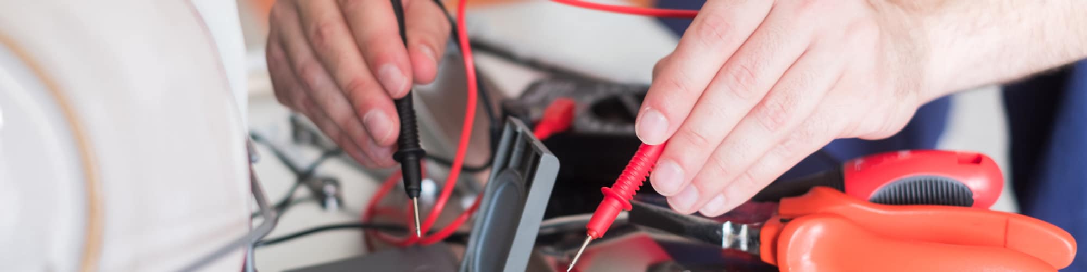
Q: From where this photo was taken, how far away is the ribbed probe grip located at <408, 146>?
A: Looks like 359mm.
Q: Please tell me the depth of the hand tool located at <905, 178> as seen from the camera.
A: I'd say 354mm.
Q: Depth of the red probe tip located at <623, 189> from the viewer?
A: 309mm.
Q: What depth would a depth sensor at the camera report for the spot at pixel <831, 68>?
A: About 340mm from the camera.
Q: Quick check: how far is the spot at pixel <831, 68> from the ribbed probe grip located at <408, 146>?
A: About 190mm apart.
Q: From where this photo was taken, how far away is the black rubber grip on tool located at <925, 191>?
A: It's roughly 355mm from the lens.
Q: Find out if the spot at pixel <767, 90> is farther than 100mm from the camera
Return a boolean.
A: True
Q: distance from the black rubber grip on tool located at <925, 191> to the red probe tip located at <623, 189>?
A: It comes to 148mm.
